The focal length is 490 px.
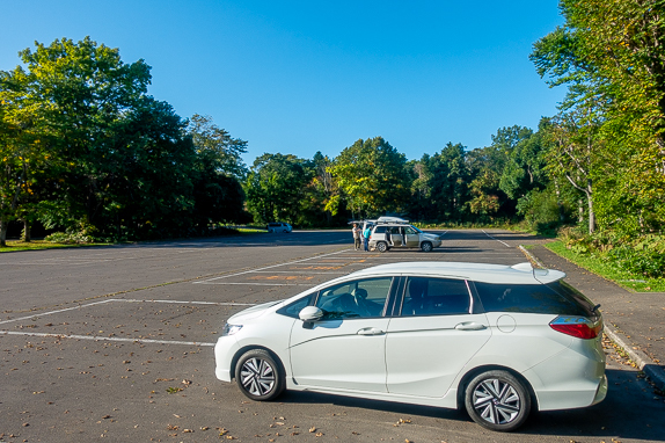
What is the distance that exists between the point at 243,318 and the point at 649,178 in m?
12.5

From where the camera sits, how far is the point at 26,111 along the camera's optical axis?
38.8m

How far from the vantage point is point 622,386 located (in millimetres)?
5780

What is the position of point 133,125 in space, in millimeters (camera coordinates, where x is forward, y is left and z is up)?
(45147, 18549, 8917)

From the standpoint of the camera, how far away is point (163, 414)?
4.96 m

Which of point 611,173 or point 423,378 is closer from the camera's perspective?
point 423,378

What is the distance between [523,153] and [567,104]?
45006 mm

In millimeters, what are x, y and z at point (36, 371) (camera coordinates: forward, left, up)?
(6440, 3944, -2000)

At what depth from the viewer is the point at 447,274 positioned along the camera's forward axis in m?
4.96

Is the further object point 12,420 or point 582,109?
point 582,109

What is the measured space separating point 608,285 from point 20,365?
1304 centimetres

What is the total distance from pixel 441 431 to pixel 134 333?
20.1 ft

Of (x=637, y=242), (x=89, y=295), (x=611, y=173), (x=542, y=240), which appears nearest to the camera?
(x=89, y=295)

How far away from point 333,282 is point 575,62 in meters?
24.2

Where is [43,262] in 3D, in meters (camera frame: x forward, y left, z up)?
(23.98, 14.35, -2.04)

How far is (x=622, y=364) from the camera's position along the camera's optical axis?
6589mm

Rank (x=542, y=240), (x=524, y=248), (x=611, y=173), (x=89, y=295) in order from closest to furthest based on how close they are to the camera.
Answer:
(x=89, y=295) → (x=611, y=173) → (x=524, y=248) → (x=542, y=240)

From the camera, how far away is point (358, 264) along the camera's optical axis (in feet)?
68.8

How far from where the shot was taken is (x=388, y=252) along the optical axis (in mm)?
29038

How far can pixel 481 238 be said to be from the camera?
44418mm

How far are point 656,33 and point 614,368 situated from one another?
36.2ft

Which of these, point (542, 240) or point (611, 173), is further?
point (542, 240)

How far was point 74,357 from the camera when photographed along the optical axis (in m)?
7.11
